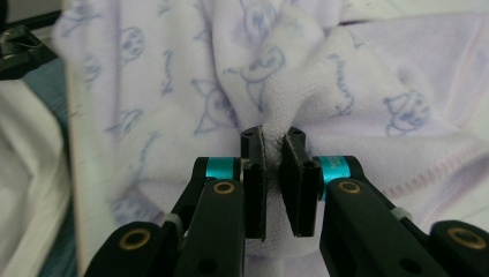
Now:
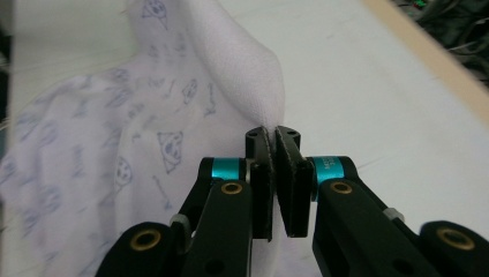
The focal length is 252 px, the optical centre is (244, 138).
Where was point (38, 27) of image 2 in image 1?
out of view
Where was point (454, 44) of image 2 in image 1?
out of view
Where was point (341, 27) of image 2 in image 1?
out of view
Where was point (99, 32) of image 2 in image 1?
out of view
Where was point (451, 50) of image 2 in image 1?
out of view
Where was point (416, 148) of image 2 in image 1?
out of view
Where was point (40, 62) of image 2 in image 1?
out of view
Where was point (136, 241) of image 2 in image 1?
on the gripper
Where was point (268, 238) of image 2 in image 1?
on the gripper
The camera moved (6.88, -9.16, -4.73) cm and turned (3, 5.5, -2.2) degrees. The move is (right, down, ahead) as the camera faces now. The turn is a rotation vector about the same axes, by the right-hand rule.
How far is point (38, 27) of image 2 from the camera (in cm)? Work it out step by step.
Match in image 1: out of view, so can't triangulate
Estimated depth ≈ 34.5 cm
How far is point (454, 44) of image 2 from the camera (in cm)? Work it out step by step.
Match in image 1: out of view, so can't triangulate
Estimated depth ≈ 129.7 cm
